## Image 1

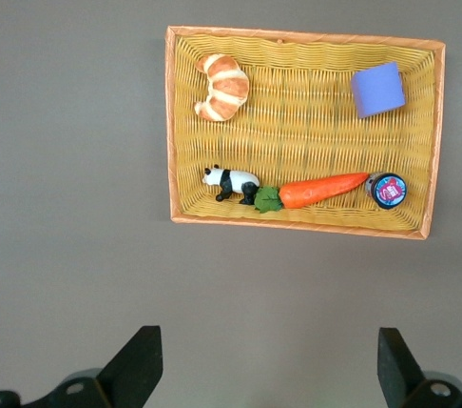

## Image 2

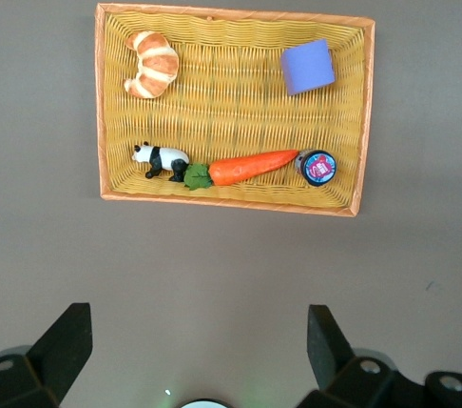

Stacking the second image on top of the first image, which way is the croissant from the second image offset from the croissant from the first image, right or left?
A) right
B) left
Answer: B)
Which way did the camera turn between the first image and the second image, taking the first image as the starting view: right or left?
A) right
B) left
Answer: A)
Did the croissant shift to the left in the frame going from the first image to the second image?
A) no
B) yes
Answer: B)
